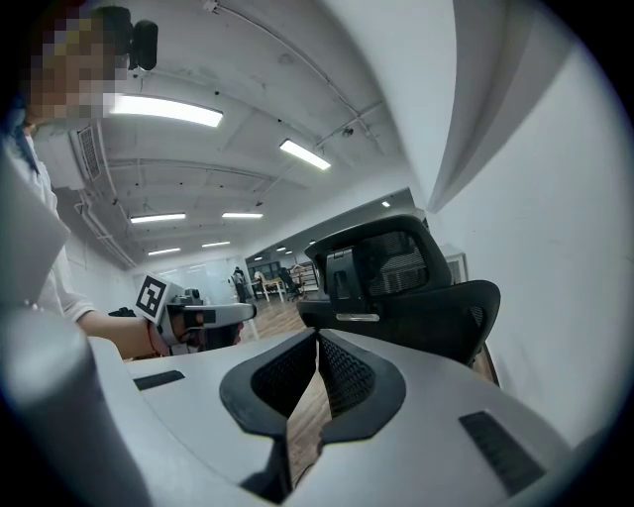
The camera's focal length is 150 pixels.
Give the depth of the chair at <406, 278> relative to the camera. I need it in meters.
0.299 meters
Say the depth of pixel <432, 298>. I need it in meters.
0.236 meters
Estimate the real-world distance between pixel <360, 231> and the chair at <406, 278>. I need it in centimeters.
14.8 centimeters
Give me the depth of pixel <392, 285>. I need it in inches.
12.2 inches
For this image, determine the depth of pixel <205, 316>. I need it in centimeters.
17.6 centimeters
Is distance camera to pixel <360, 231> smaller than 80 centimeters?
yes
